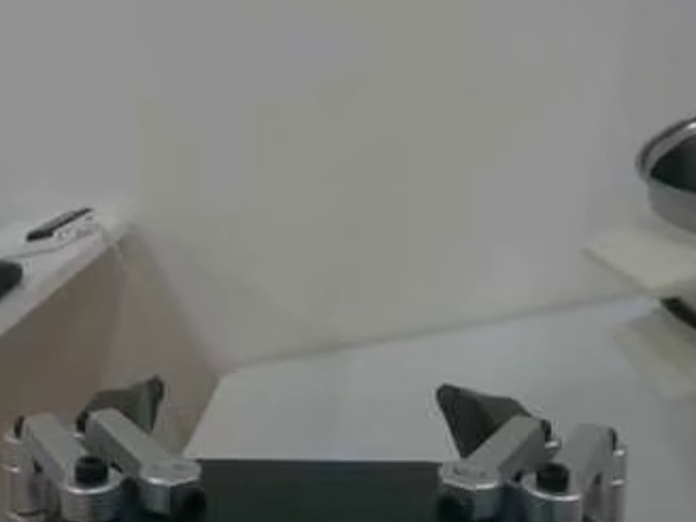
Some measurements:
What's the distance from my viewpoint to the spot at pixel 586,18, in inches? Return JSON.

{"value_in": 26.6}

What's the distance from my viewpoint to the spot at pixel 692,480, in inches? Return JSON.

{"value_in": 19.4}

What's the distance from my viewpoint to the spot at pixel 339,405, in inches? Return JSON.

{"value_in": 27.1}

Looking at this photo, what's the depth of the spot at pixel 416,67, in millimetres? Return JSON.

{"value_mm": 703}

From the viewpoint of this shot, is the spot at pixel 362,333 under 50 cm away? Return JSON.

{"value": false}

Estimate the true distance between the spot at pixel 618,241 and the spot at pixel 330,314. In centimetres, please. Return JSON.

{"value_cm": 43.7}

